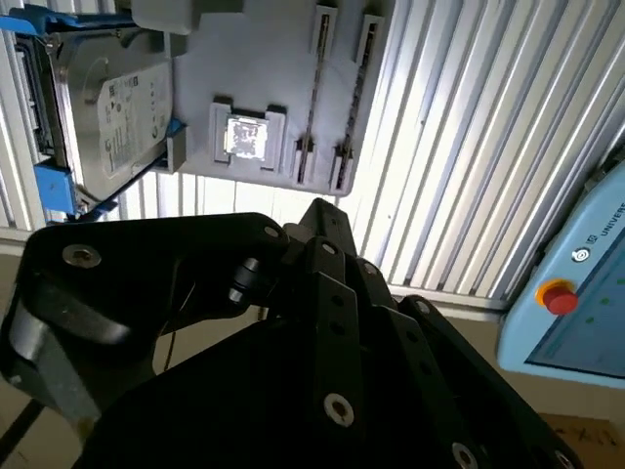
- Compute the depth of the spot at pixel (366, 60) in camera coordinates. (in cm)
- 30.7 centimetres.
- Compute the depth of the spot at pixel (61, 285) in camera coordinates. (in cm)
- 6.7 centimetres.
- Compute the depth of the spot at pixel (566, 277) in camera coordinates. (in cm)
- 38.6 centimetres.
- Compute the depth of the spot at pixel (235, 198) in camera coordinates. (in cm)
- 39.0 centimetres.
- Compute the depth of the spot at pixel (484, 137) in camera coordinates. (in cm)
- 35.3 centimetres.
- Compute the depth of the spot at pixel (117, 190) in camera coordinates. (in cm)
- 26.4 centimetres.
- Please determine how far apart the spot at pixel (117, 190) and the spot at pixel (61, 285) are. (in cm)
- 22.1 centimetres.
